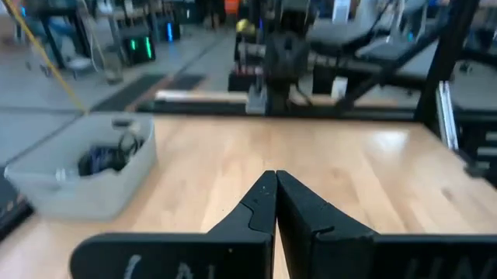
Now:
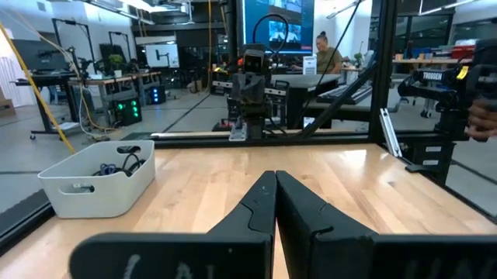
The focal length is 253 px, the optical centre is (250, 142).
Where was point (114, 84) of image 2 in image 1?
[125, 19]
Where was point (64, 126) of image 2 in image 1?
[75, 63]
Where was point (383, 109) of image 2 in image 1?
[443, 83]
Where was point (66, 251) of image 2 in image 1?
[46, 268]
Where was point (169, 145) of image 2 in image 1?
[177, 110]
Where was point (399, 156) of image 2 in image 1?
[455, 148]
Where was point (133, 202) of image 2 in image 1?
[130, 197]
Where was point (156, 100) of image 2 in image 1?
[170, 36]
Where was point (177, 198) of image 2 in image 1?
[181, 191]
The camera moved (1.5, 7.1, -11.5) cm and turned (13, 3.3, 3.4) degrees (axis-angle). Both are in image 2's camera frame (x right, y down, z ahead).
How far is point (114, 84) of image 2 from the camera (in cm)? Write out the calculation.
In image 1: (125, 19)
Lens distortion: small
With the camera's turn undone = (125, 19) rotated by (-13, -3.3, -3.4) degrees = (112, 89)
Shift in y = 89 - 84 = 5 px, too small to triangulate
Depth by eye ≈ 467.7 cm
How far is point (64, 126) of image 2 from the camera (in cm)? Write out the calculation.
In image 1: (75, 63)
Lens distortion: small
With the camera's turn undone = (75, 63) rotated by (-13, -3.3, -3.4) degrees = (57, 132)
Shift in x = 57 - 64 = -7 px, too small to triangulate
Depth by eye ≈ 403.1 cm
